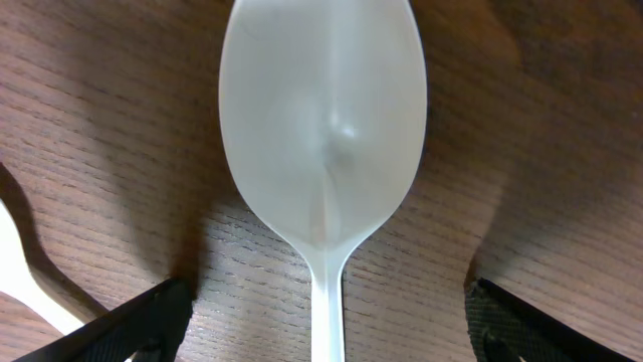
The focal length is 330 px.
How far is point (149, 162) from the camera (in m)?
0.07
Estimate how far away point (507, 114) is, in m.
0.07
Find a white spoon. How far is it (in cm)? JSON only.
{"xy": [323, 76], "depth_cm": 6.1}
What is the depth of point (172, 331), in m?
0.09
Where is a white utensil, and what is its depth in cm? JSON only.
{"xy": [18, 286], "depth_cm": 8.8}
